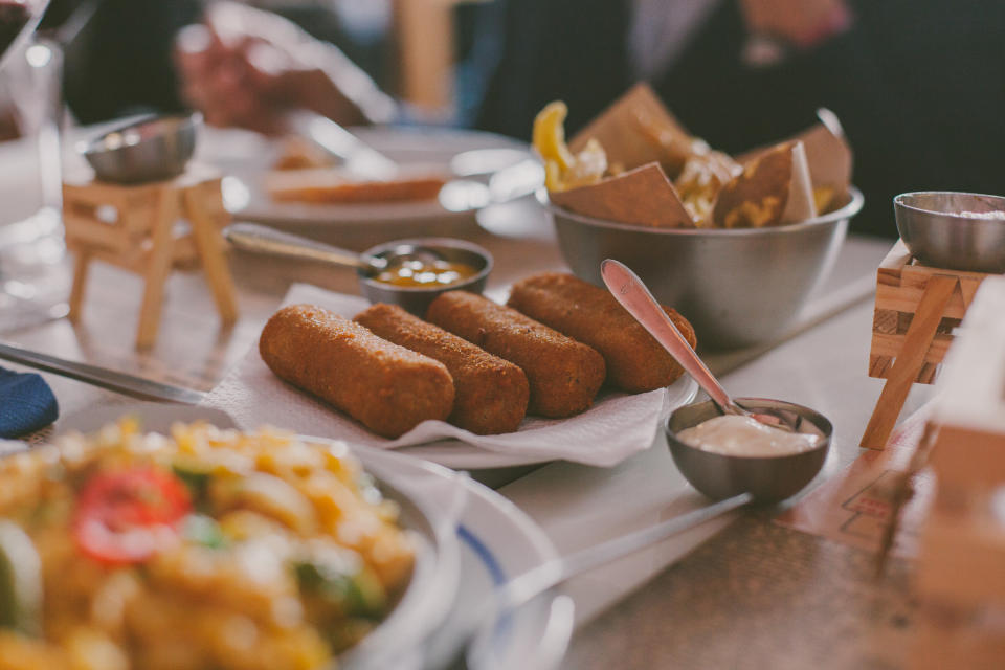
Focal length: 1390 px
How far does the metal spoon in bowl at (675, 340) lie from the point of view of this shot?
Answer:
0.608 m
